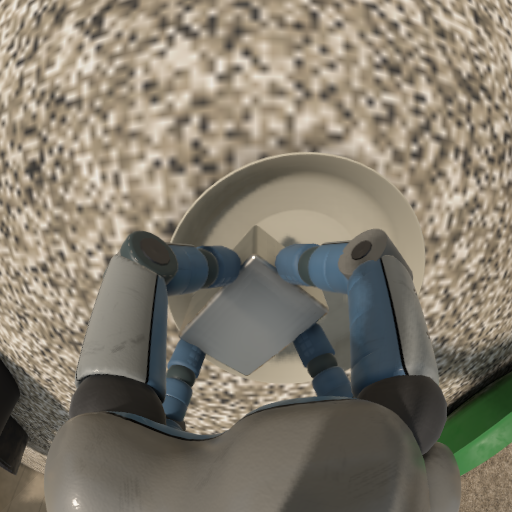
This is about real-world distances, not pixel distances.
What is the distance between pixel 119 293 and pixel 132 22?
0.25 metres

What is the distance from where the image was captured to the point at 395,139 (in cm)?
21.0

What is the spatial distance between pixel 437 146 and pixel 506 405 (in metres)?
0.50

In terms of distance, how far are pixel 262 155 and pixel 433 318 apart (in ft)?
1.02

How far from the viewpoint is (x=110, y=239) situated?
0.25 metres

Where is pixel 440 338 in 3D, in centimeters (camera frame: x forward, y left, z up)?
(32.7, -28.4, -12.7)

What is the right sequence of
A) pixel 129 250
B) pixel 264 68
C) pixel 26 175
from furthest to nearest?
pixel 26 175 > pixel 264 68 > pixel 129 250

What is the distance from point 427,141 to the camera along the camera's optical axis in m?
0.21

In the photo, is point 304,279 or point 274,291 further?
point 274,291

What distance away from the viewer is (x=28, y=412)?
0.47 meters

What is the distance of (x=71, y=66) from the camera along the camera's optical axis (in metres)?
0.17

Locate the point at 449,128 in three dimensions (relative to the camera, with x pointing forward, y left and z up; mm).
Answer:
(201, -200, 132)

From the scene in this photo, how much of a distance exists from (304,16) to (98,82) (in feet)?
0.64

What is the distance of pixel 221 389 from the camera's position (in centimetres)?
35.4

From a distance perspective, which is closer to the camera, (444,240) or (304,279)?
(304,279)

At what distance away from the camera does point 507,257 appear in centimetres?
26.8

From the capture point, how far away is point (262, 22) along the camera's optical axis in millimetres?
165

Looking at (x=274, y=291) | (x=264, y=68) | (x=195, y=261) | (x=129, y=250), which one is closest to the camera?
(x=129, y=250)

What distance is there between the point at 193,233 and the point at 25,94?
0.26 m

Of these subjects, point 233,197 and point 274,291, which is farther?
point 233,197

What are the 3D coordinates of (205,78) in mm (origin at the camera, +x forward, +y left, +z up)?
(188, 43, 151)

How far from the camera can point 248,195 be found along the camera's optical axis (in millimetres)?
218

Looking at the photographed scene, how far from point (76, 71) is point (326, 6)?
0.24 meters
